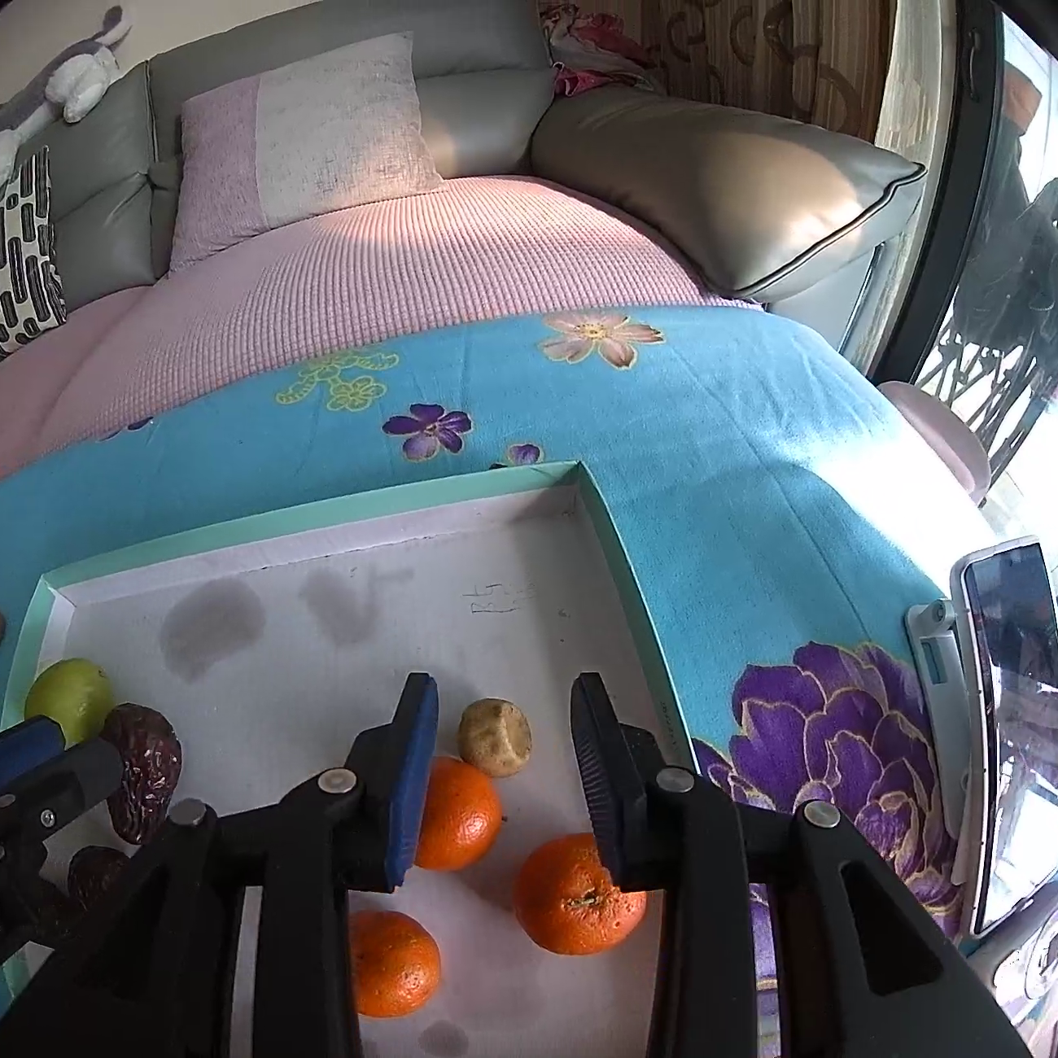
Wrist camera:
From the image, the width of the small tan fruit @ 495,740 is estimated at 2.3 centimetres.
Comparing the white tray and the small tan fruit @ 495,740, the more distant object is the white tray.
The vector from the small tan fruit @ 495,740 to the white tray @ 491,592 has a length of 6.9 centimetres.
